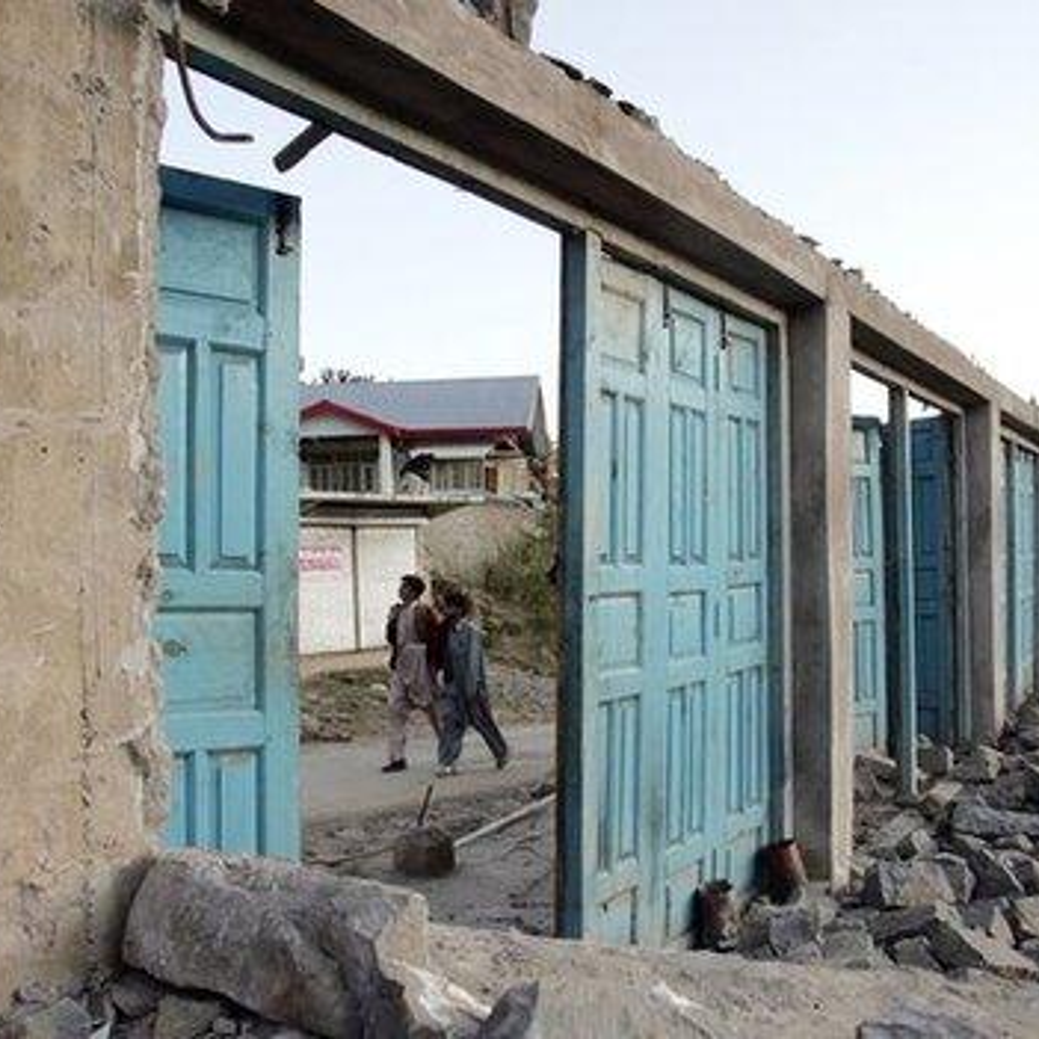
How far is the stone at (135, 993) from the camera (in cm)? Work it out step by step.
Edge pixels: (108, 994), (161, 994)
Real span ≈ 9.6 cm
Span in the image = 161 - 108 = 53 px
Focal length ≈ 1260 px
Distance from the camera = focal length * real span / span in the image = 1260 * 9.6 / 53 = 228.2 cm
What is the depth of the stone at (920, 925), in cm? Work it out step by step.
Edge pixels: (868, 930), (959, 912)
Real span ≈ 34.3 cm
Span in the image = sqrt((959 - 868)^2 + (930 - 912)^2) = 93 px
Distance from the camera = focal length * real span / span in the image = 1260 * 34.3 / 93 = 464.7 cm
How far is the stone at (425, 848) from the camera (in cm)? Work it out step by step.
Edge pixels: (393, 852), (457, 852)
Real span ≈ 30.7 cm
Span in the image = 457 - 393 = 64 px
Distance from the camera = focal length * real span / span in the image = 1260 * 30.7 / 64 = 604.4 cm
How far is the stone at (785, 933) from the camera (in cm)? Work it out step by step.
Edge pixels: (739, 931), (823, 931)
Real span ≈ 31.7 cm
Span in the image = 823 - 739 = 84 px
Distance from the camera = focal length * real span / span in the image = 1260 * 31.7 / 84 = 475.5 cm
